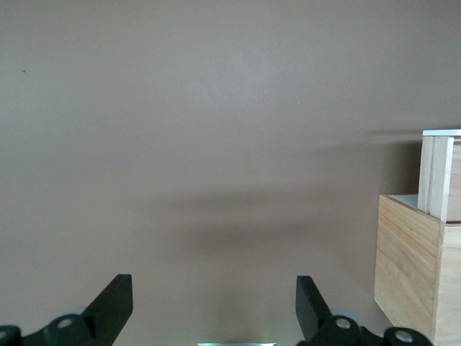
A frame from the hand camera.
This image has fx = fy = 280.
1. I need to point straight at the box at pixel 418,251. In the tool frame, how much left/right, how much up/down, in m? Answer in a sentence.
The sideways and vertical offset from the gripper's axis to the box at pixel 418,251 is 0.323m right and 0.091m down.
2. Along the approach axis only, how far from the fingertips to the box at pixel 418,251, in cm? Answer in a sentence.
The axial distance from the jaws to the box at pixel 418,251 is 29.4cm.
